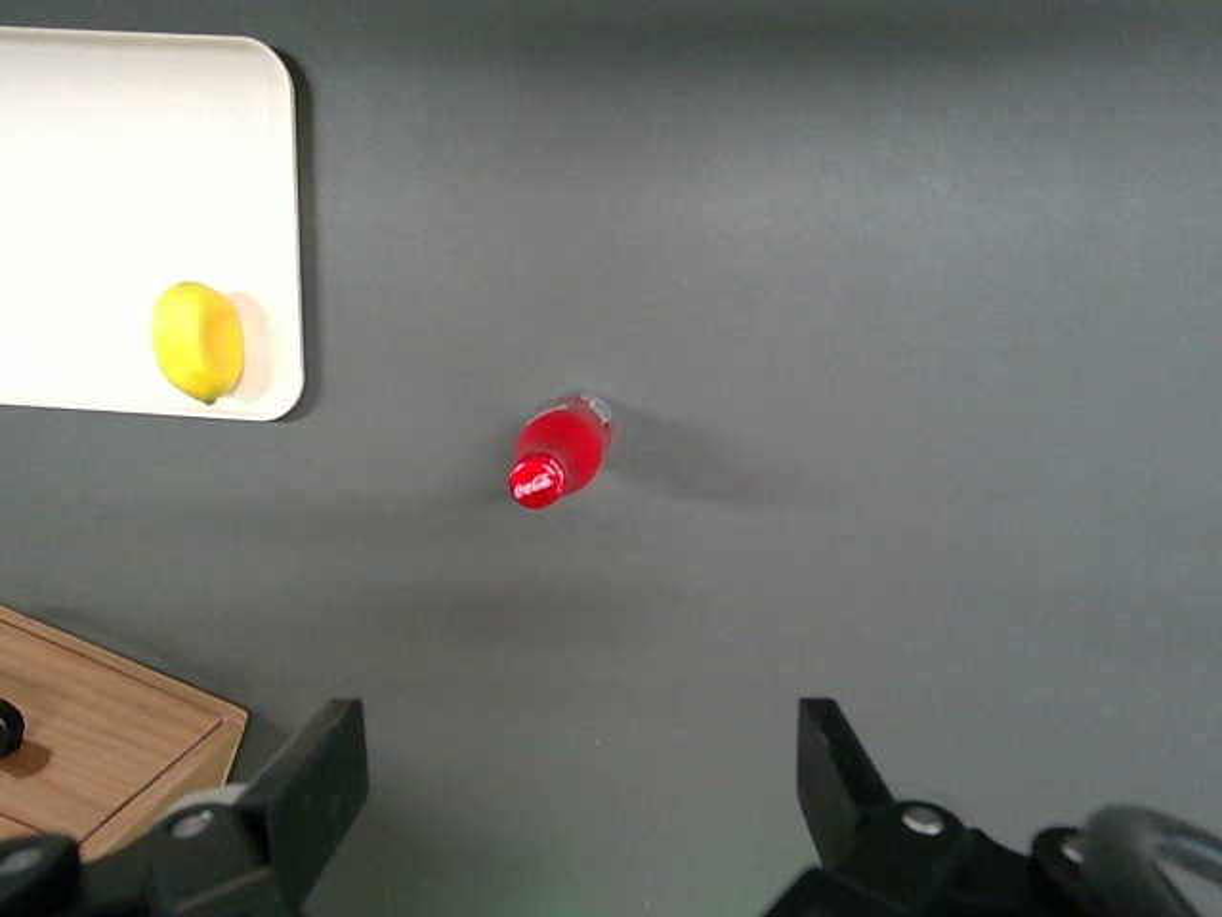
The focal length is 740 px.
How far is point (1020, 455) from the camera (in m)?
0.522
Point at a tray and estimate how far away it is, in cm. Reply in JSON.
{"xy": [149, 144], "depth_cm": 51.7}
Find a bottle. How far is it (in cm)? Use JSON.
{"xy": [566, 438], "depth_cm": 41.5}
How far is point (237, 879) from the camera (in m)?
0.079
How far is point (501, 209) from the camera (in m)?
0.510
